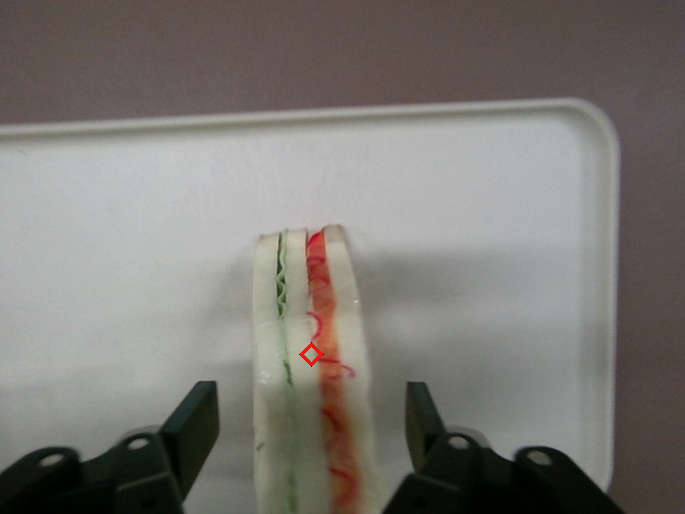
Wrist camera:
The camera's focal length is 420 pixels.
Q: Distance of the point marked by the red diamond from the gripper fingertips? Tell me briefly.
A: 1.6cm.
